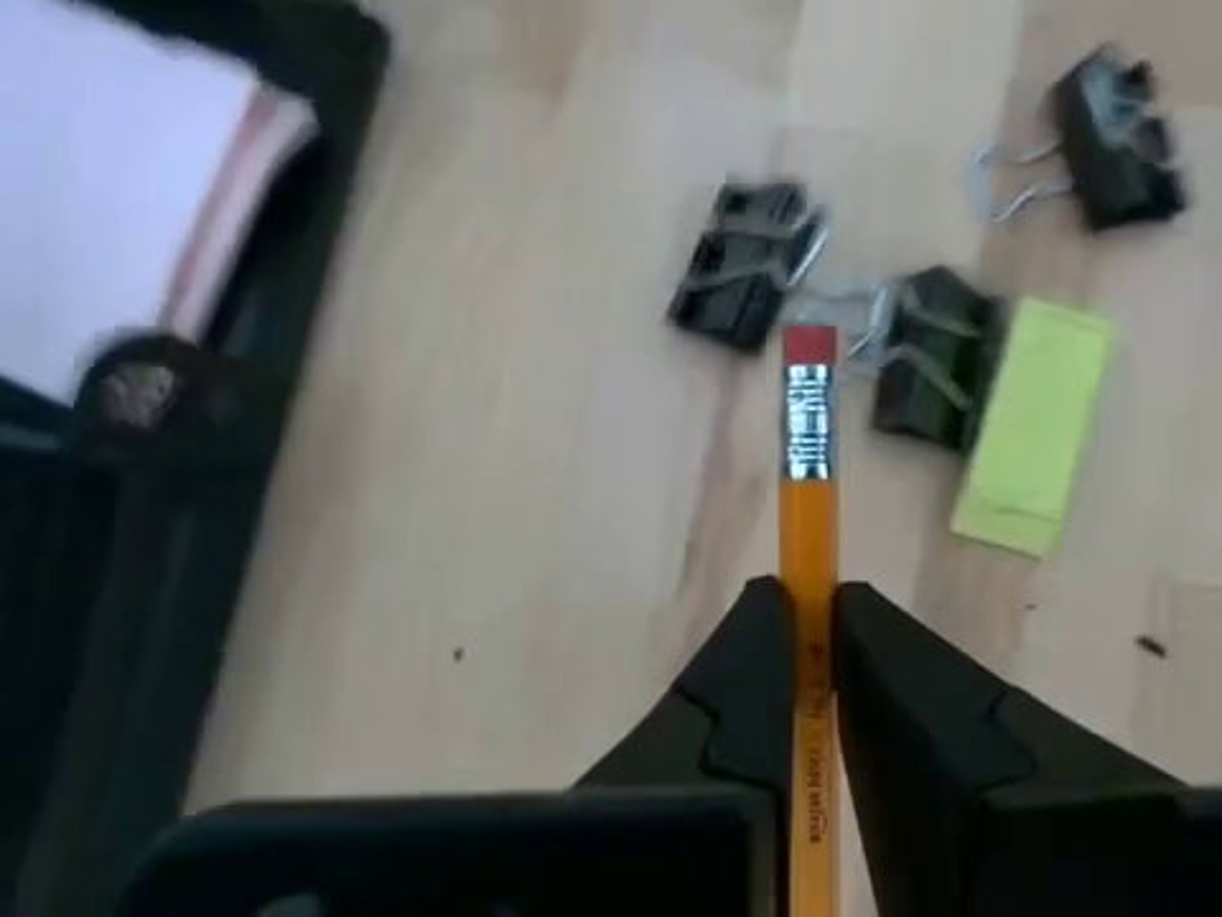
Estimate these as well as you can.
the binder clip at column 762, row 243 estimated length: 0.034m
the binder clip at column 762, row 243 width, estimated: 0.021m
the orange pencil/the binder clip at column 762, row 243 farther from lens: The binder clip
